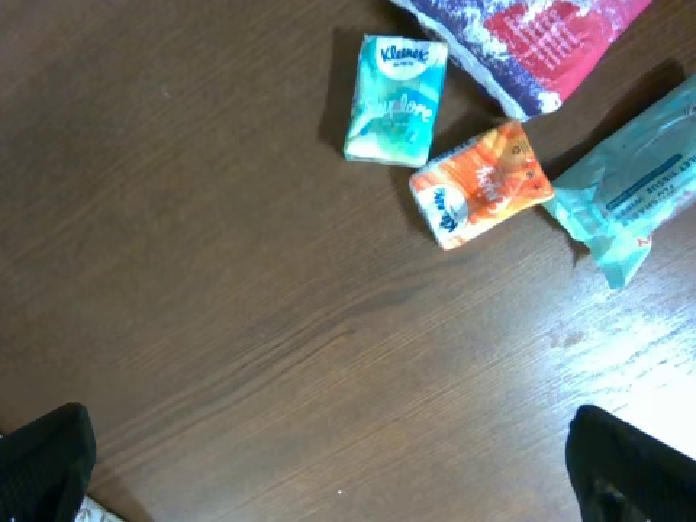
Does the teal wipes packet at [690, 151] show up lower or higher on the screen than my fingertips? higher
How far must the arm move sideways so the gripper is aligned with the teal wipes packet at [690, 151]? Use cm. right by 21.1 cm
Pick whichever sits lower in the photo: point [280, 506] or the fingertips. point [280, 506]
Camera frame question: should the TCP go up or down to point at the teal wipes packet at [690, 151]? up
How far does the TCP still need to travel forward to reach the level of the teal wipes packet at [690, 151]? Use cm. approximately 20.0 cm
